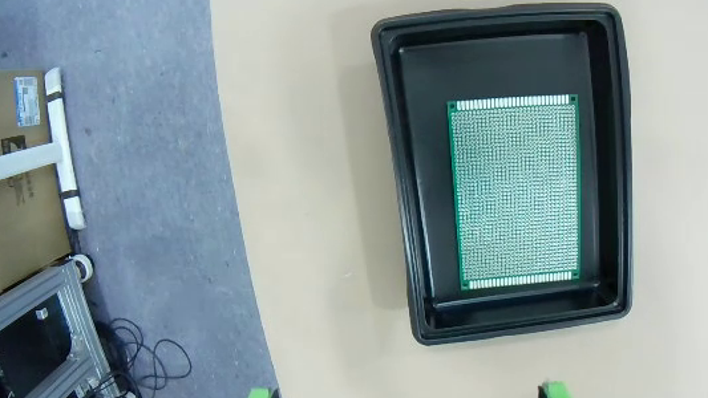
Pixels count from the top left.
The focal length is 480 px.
What does the thin green dotted circuit board measure across, in mm?

Approx. 80 mm

the depth at the shallow black plastic tray, in mm?

Approx. 262 mm

